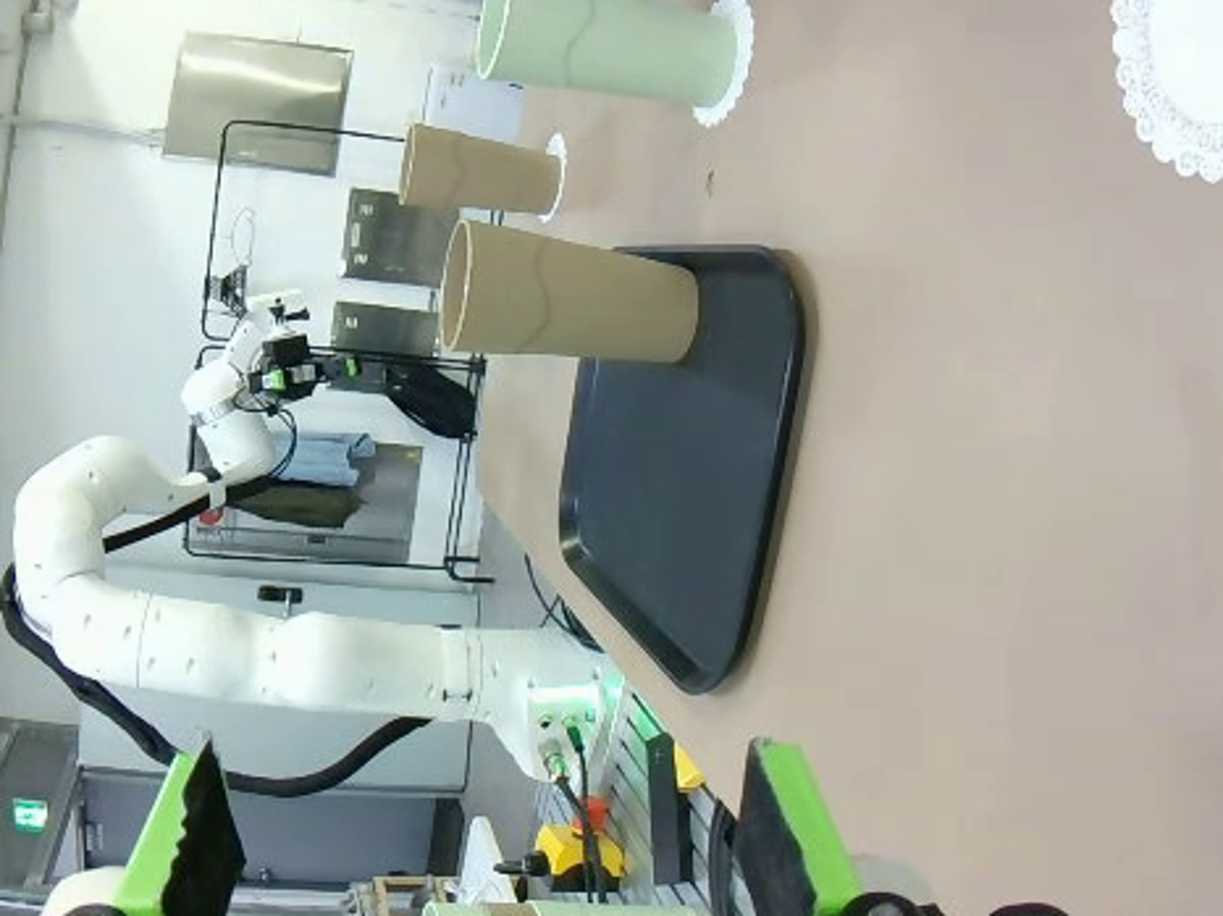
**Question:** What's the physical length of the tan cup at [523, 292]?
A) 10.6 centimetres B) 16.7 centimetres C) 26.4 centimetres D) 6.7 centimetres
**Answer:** B

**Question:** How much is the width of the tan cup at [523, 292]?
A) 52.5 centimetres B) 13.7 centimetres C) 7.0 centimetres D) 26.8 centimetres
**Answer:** C

